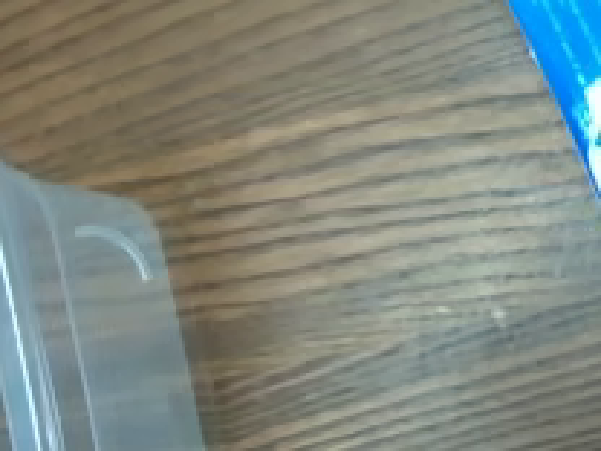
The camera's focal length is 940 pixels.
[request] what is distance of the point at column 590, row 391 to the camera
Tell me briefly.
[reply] The camera is separated from the point at column 590, row 391 by 26.1 cm.
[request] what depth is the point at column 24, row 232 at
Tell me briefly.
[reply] The point at column 24, row 232 lies at roughly 22.3 cm from the camera.
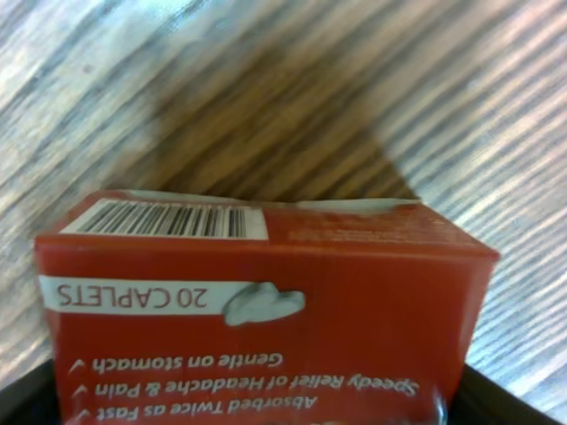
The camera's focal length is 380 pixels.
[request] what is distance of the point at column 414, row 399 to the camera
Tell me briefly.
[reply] The camera is separated from the point at column 414, row 399 by 6.9 cm.
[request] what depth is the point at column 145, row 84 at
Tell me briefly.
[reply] The point at column 145, row 84 lies at roughly 7.3 cm from the camera.
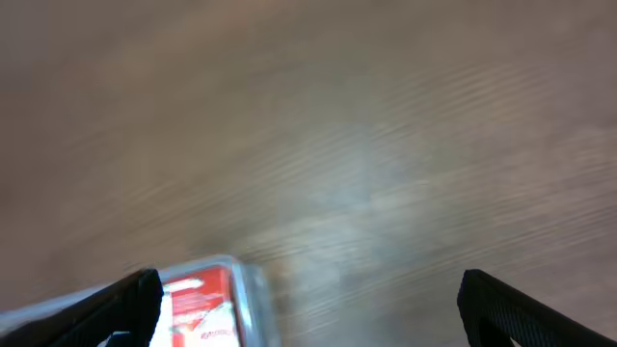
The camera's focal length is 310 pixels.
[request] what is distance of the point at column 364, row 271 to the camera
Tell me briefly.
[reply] The camera is separated from the point at column 364, row 271 by 34.5 cm.
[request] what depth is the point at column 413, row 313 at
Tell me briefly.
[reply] The point at column 413, row 313 lies at roughly 32.5 cm from the camera.
